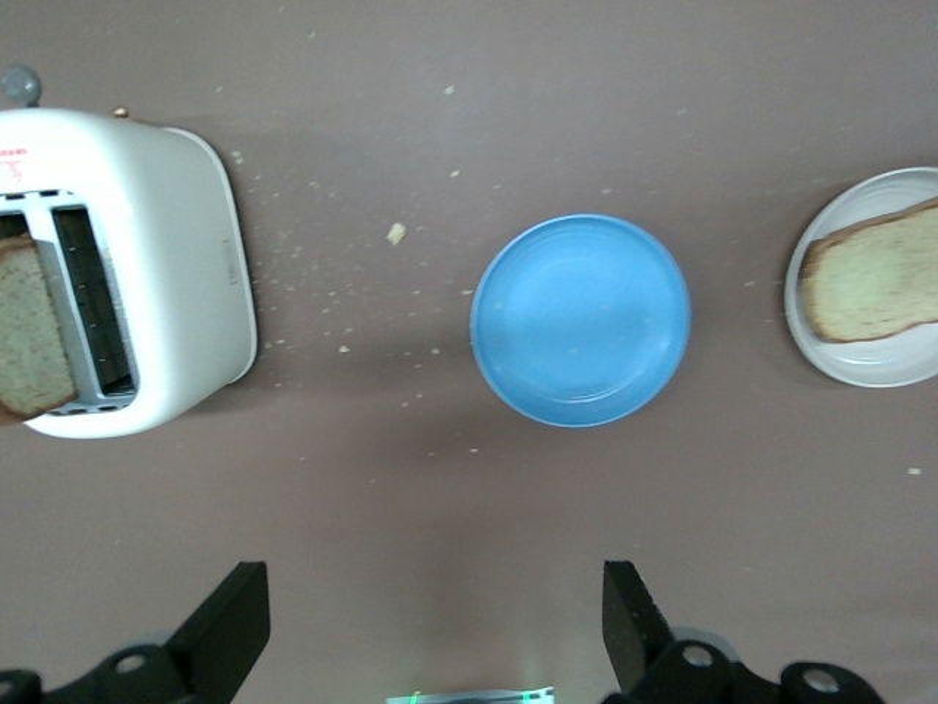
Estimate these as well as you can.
Of the gripper's left or right sides in the wrist camera view, which one has the toaster?
Answer: left
Is there more horizontal room between the toaster and the left edge of the photo than between it and the right edge?
Answer: no
